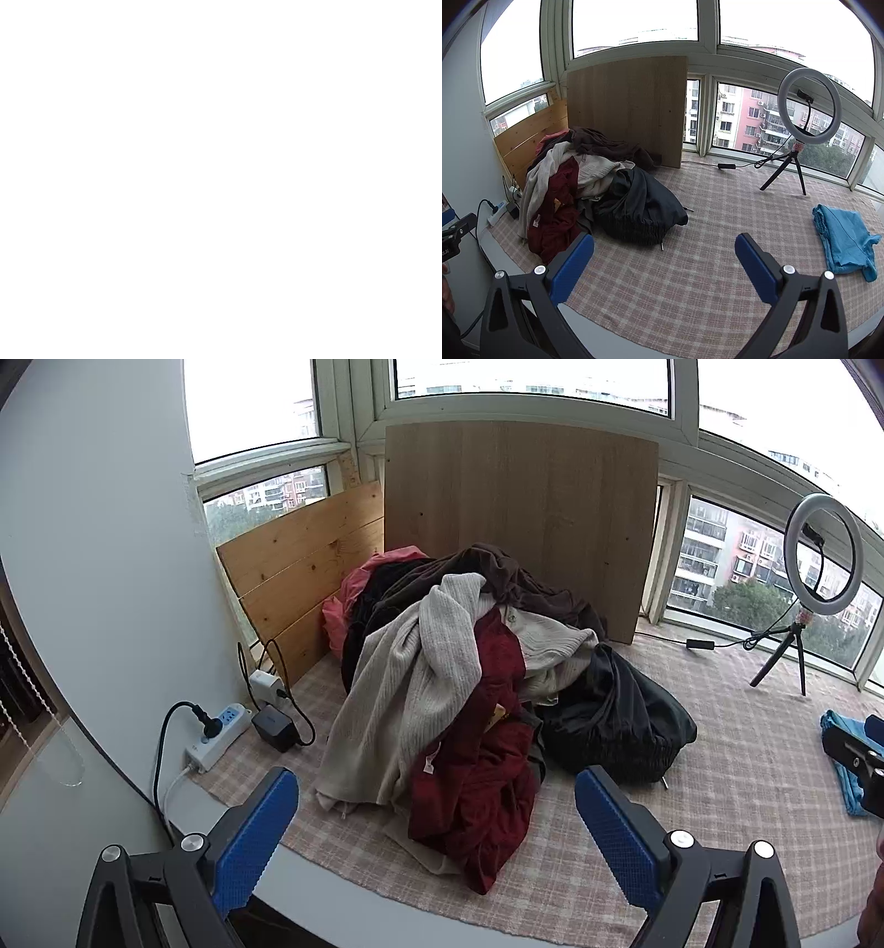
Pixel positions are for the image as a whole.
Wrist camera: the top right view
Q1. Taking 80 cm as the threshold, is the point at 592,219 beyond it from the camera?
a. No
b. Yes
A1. a.

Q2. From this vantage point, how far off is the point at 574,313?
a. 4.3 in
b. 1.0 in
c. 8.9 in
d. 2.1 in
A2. c.

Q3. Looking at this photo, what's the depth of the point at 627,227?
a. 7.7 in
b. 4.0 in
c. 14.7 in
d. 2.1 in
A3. c.

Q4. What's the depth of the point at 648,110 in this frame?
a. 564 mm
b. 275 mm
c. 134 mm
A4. a.

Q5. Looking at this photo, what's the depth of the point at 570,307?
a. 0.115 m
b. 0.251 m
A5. b.

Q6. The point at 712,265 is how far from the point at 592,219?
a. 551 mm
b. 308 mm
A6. b.

